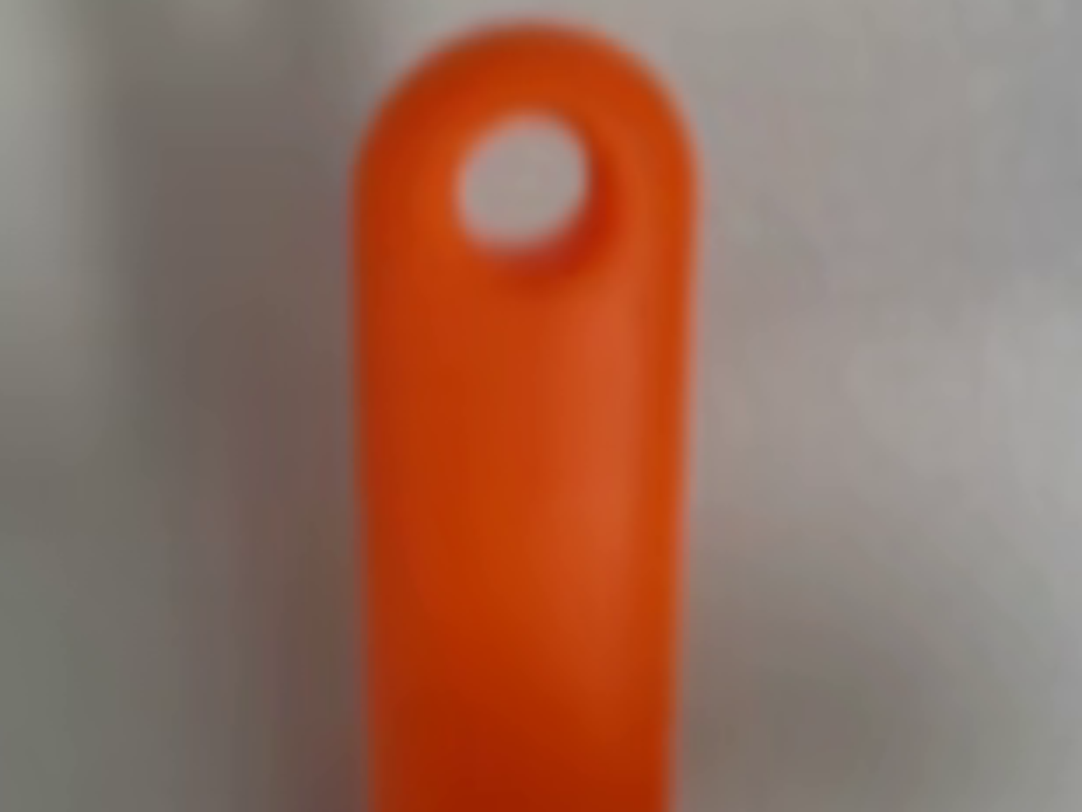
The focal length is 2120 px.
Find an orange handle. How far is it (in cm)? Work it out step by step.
Location: (523, 708)
Opposite edges: (369, 766), (670, 766)
Size in pixels = 670 - 369 = 301 px
True size ~ 1.4 cm
Depth = focal length * true size / size in pixels = 2120 * 1.4 / 301 = 9.9 cm
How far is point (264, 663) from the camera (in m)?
0.112
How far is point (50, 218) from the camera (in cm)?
10.5
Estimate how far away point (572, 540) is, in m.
0.092
